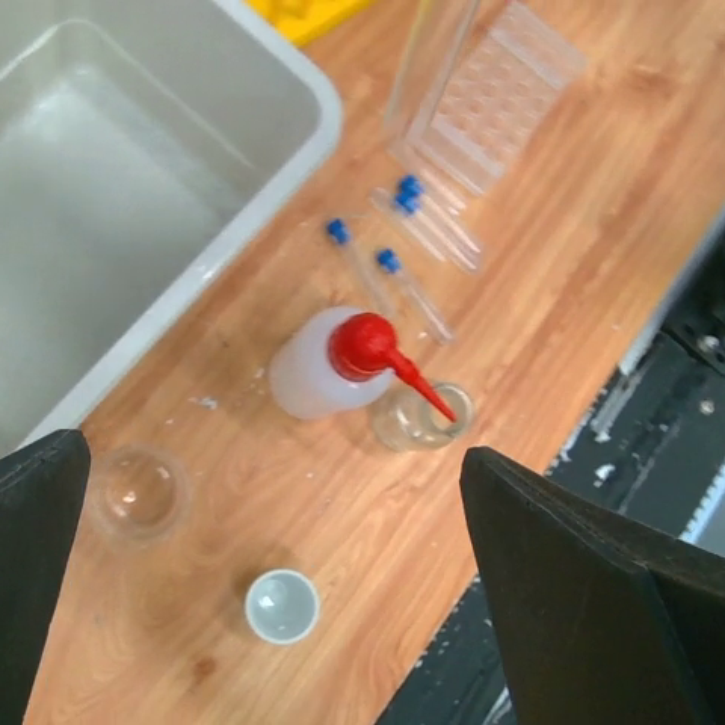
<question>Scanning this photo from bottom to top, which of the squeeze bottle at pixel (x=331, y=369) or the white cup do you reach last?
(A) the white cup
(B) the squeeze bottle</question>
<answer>B</answer>
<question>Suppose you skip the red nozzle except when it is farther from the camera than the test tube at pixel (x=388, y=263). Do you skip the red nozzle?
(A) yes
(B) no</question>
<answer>A</answer>
